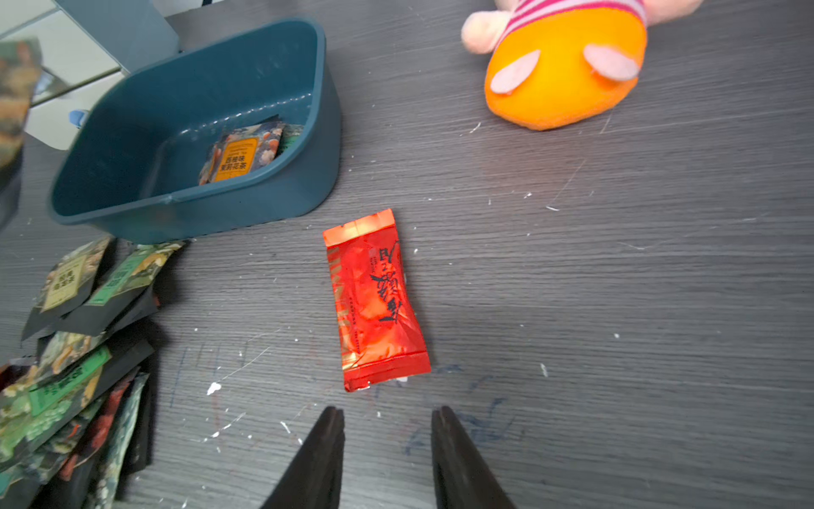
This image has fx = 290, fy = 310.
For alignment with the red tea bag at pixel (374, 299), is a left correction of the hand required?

Yes.

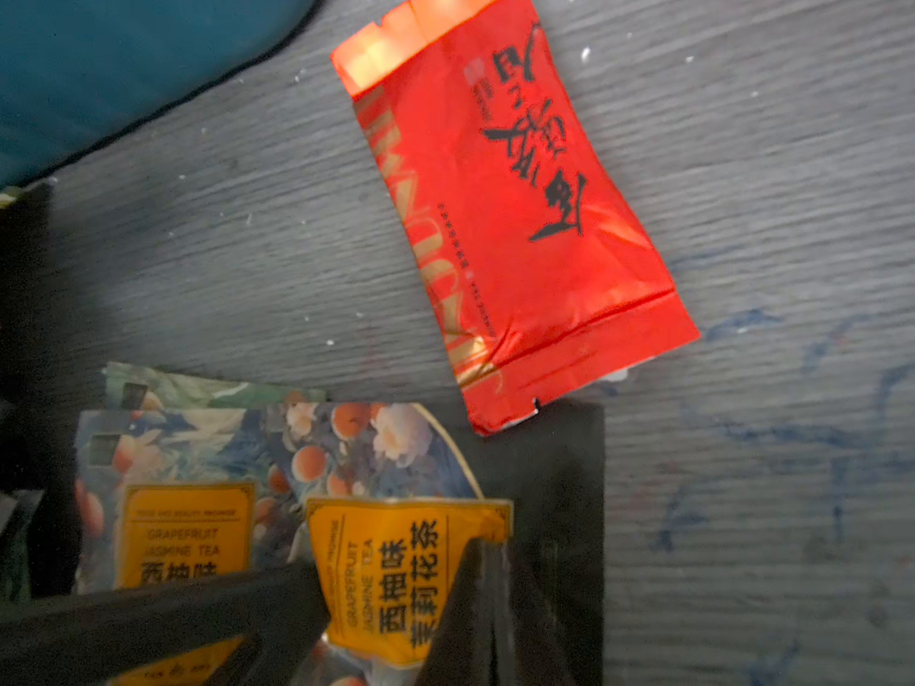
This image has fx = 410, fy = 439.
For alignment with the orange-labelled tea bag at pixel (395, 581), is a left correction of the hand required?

Yes.

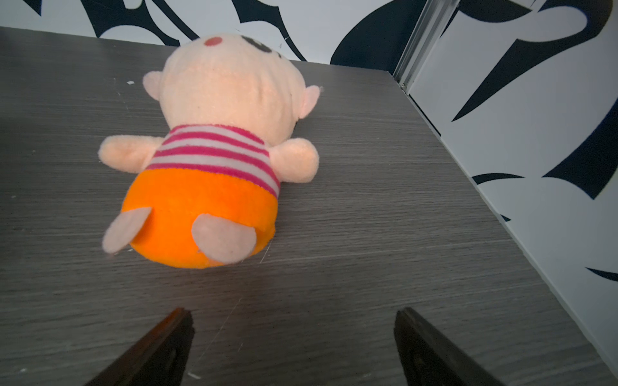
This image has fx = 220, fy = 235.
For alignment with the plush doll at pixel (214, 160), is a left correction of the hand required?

Yes.

